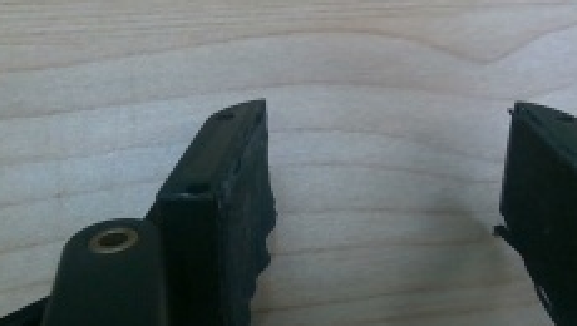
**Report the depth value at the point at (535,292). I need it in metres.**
0.105 metres

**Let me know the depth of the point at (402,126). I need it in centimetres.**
11.9 centimetres

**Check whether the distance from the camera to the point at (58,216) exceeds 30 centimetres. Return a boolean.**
False

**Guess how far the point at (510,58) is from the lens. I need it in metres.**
0.125 metres

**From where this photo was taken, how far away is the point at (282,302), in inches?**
4.2 inches

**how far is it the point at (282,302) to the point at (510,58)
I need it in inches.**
3.0 inches

